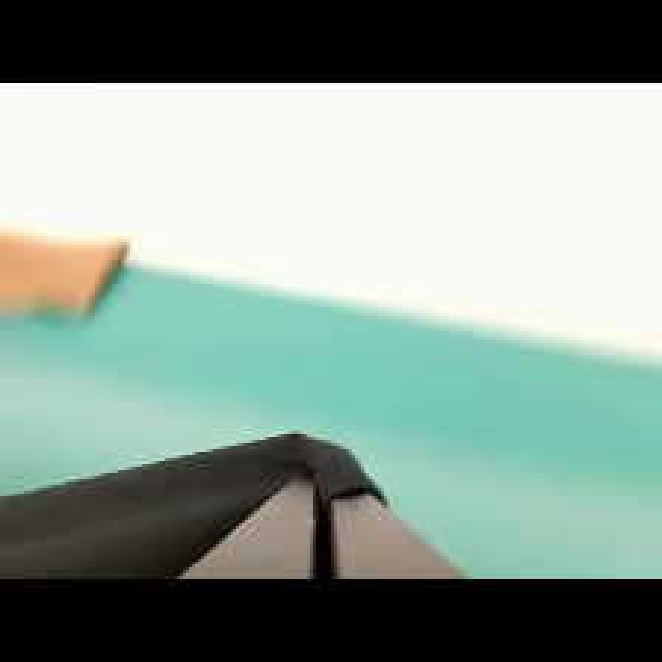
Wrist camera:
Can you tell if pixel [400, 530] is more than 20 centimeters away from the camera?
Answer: no
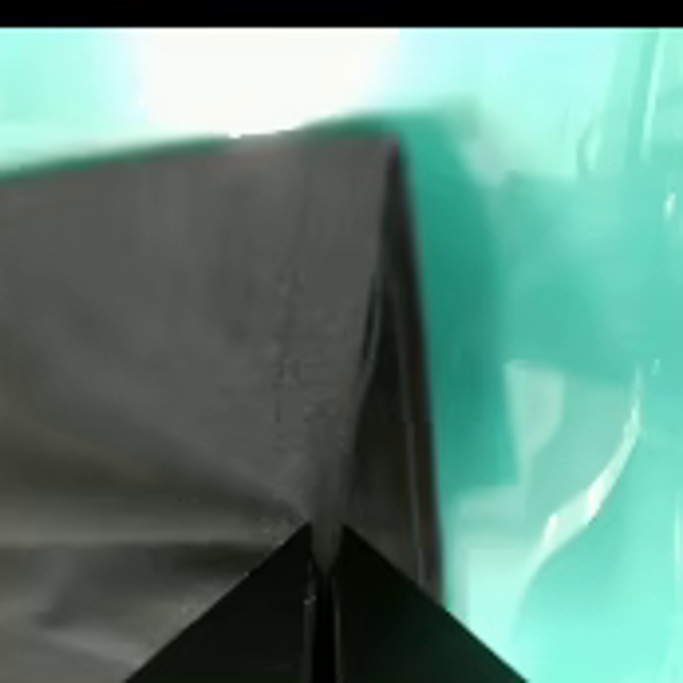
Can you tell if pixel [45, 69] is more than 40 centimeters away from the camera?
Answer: no
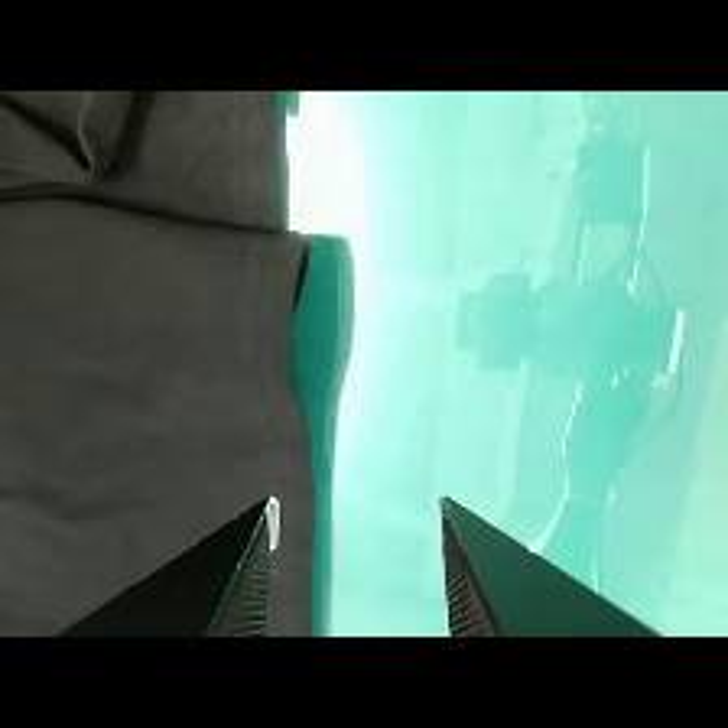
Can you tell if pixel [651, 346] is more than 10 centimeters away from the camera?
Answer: yes
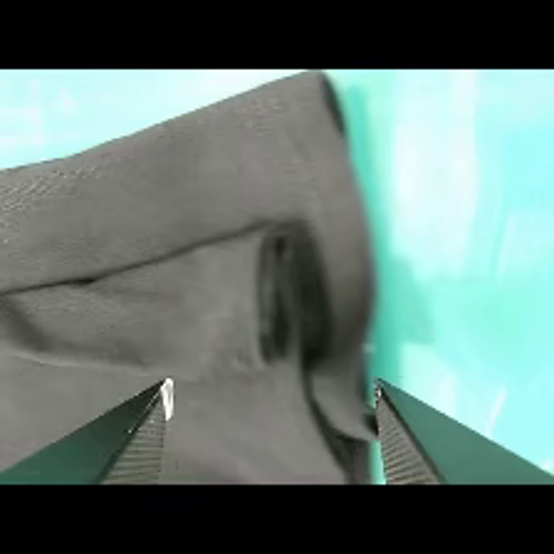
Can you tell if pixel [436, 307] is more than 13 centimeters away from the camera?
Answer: yes
